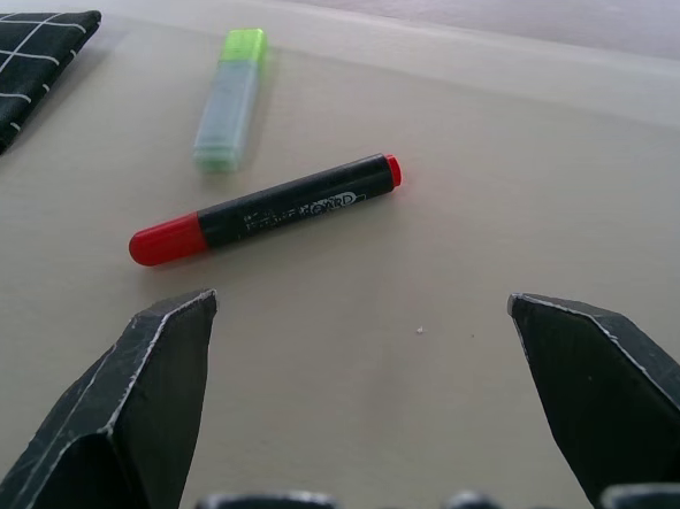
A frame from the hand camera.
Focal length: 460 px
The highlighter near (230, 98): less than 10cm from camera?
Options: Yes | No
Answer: No
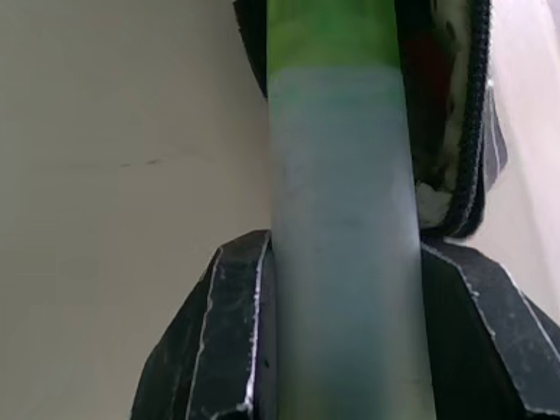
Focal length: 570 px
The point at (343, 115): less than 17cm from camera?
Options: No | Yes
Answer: Yes
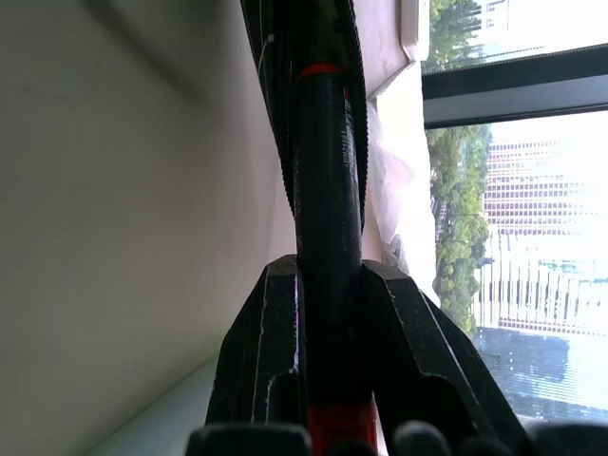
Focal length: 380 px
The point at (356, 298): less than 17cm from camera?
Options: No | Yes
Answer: Yes
